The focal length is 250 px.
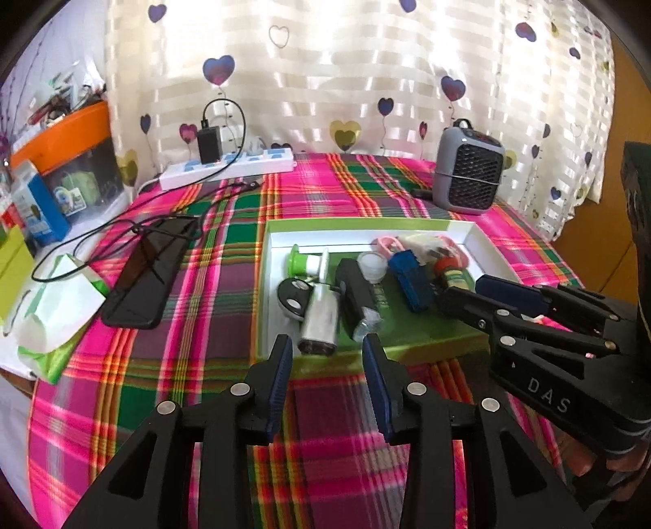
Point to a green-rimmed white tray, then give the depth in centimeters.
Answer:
(366, 224), 24.9 centimeters

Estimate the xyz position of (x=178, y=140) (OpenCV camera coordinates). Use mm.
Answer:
(-316, -293, 415)

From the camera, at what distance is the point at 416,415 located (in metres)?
0.068

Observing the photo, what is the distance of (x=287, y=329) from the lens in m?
0.187

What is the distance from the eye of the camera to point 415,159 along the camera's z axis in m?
0.529

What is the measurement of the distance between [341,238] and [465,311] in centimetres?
15.9

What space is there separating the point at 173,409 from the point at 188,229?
24.8cm

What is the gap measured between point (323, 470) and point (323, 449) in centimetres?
1.5

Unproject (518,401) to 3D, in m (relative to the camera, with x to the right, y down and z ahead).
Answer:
(0.160, 0.104, 0.141)

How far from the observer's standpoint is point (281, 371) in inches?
3.53

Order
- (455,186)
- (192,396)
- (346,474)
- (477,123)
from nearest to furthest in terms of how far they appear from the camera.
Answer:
(346,474) → (192,396) → (455,186) → (477,123)

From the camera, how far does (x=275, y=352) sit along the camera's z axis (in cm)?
9.9

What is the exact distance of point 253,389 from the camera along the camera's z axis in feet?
0.248

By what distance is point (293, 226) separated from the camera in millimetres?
241

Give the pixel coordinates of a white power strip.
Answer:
(228, 171)

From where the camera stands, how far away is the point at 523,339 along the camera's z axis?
83mm

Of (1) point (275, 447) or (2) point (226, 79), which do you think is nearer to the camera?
(1) point (275, 447)

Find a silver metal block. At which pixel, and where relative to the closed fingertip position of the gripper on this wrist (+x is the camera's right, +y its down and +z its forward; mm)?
(322, 322), offset (-2, -7, 19)

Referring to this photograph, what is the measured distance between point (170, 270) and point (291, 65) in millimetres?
421

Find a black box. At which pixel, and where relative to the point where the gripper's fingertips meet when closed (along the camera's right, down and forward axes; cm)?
[358,289], offset (2.5, -2.5, 4.9)

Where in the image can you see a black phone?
[151, 269]

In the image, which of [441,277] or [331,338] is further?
[441,277]
